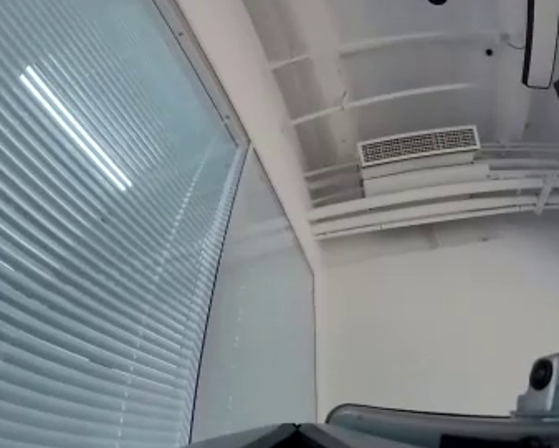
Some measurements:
Depth reading at the spot at <149, 134>, in centimeters? Leave out the unit.
=> 62
So how far away from us is the spot at <134, 347> in this picture, in centimeters? Leave out the unit.
=> 40
How far from the camera would you say the spot at <308, 290> is, in centimeters? Leave out the unit.
=> 179
Can you measure the spot at <308, 290> to the spot at <281, 414>, in centimeters? Leave out the unit.
=> 100
If I'm looking through this camera, how far away is the spot at <419, 194>, in centimeters? Leave out the unit.
=> 192
Depth reading at the spot at <281, 414>, in centimeters? Leave out the unit.
=> 86
Please tell me the depth of the spot at <465, 108> as seen from the camera. (in centimeters) Leave out the unit.
=> 205
What's the distance from my viewpoint to the spot at <338, 214>, in centimeters? Leave out the unit.
=> 207
